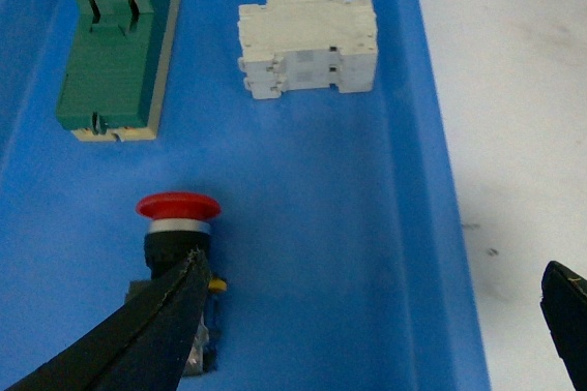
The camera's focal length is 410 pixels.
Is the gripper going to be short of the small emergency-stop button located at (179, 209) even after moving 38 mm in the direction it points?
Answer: Yes
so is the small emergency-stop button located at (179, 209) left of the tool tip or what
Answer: Yes
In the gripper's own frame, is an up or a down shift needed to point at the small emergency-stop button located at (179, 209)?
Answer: Down
